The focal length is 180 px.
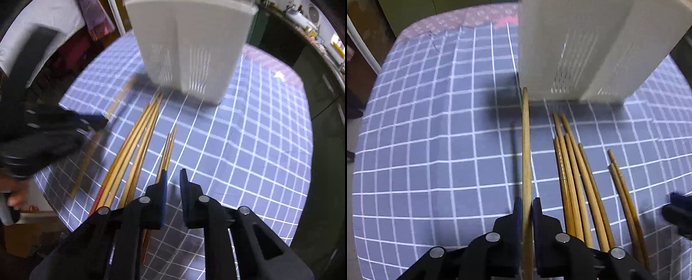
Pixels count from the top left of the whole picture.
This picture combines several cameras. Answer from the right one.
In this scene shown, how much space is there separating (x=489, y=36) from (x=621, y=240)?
320 mm

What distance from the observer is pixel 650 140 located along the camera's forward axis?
18.2 centimetres

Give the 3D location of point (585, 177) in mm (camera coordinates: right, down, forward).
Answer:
(62, 35, 159)

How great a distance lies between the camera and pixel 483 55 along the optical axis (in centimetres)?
22.4

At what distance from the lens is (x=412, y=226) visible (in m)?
0.139

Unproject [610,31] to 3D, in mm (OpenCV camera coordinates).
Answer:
(63, -81, 100)

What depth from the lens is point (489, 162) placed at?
167 millimetres

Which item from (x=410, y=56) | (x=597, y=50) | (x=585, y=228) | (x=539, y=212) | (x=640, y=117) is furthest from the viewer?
(x=410, y=56)

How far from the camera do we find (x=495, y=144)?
0.174m

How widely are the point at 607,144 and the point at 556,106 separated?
70 mm

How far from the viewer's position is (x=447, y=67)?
21.6cm

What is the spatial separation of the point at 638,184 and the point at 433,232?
0.218m

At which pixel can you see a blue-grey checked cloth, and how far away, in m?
(426, 144), 0.173 m

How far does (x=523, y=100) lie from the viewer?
16.3 cm

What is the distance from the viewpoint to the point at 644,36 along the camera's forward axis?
0.312 feet

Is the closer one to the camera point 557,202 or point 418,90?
point 557,202

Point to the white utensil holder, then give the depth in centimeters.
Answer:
[586,42], 11.3 centimeters

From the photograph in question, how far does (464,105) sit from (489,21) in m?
0.184

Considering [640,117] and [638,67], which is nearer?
[638,67]
